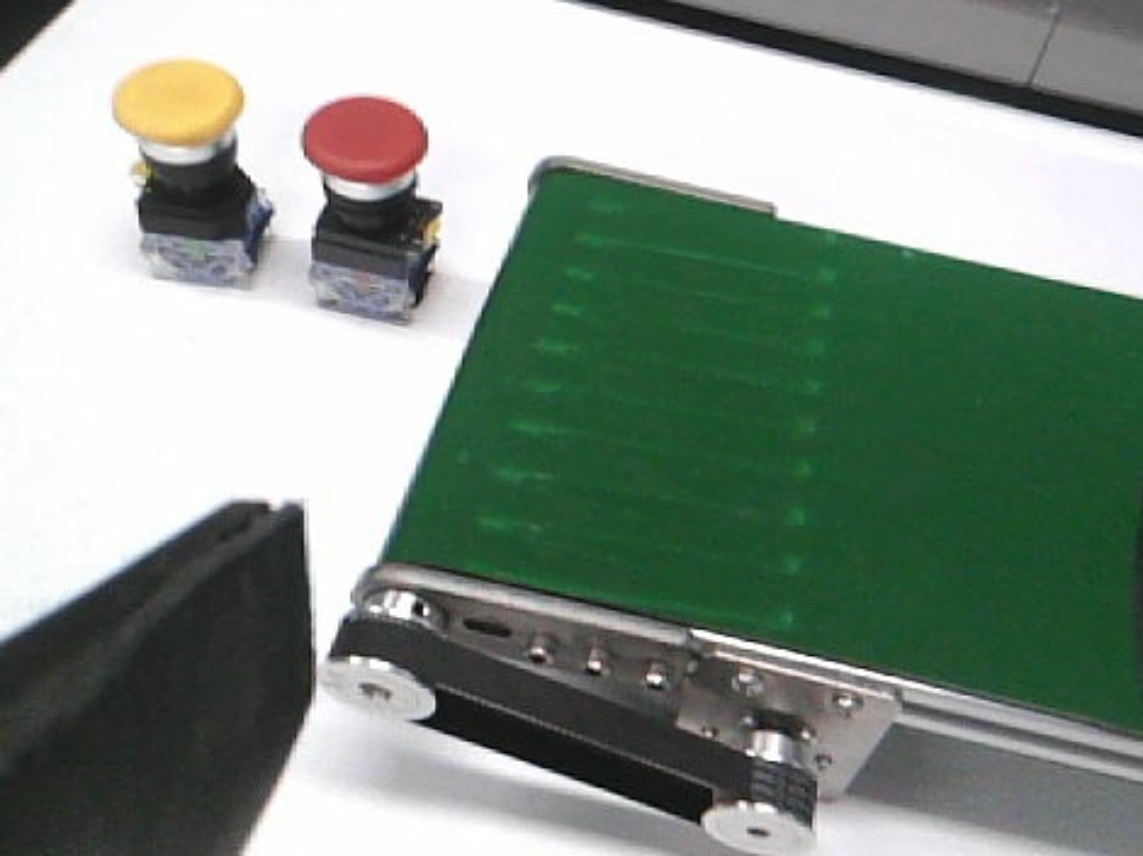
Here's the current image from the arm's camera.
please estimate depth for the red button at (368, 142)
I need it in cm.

37.9 cm

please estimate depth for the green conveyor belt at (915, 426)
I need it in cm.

33.8 cm

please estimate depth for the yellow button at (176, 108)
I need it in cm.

37.6 cm

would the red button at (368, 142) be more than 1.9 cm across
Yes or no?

yes

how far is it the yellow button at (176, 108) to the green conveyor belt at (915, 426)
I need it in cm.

24.8 cm

